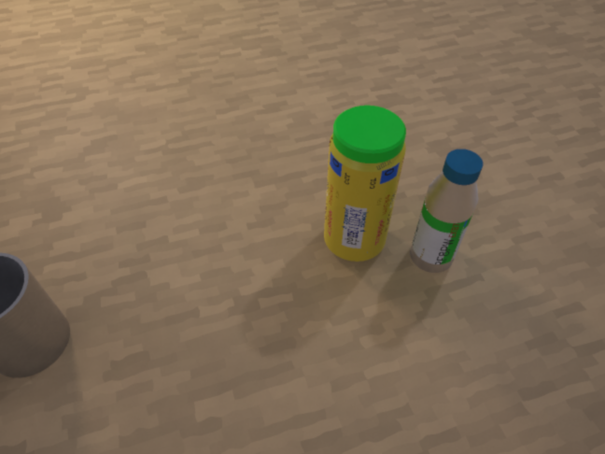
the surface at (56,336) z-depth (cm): 43
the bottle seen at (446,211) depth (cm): 43
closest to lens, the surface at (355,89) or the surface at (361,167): surface at (361,167)
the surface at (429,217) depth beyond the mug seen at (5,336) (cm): 7
